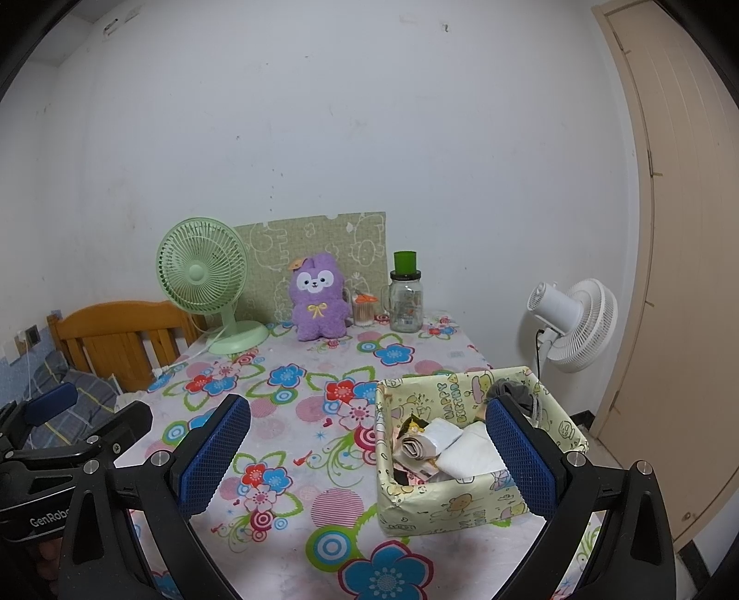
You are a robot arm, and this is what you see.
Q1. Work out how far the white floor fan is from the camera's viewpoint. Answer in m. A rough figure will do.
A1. Approximately 0.63 meters

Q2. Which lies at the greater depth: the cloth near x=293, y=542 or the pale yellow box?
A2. The cloth

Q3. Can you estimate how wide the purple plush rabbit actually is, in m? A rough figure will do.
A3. Approximately 0.12 meters

